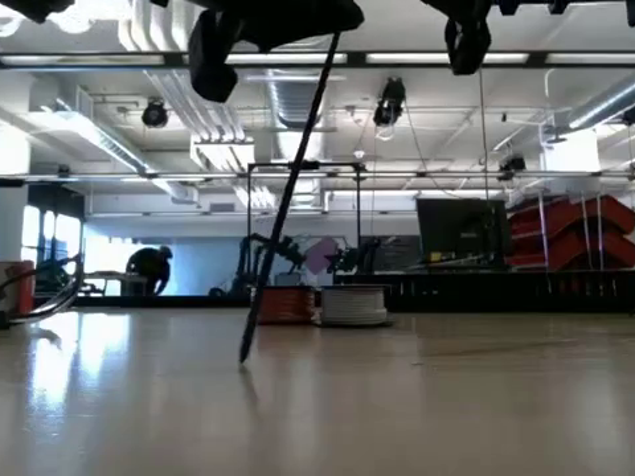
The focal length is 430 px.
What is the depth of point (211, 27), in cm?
31.1
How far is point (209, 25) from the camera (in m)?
0.311
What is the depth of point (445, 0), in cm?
35.3
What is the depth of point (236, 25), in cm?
29.0
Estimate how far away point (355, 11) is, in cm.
30.6
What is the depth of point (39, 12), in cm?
26.5
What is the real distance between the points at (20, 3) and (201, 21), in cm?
11.0
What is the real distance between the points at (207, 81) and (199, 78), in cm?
0.7
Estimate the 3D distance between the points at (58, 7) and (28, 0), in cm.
2.2
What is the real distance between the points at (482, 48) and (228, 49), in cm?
22.9
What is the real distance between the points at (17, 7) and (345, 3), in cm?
20.6
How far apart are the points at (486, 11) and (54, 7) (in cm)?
33.0
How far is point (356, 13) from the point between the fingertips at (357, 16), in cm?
1.5
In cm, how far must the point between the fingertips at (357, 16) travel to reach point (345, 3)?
2.5
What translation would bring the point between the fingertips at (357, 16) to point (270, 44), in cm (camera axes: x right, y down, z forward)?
-6.2, 3.4, -3.0
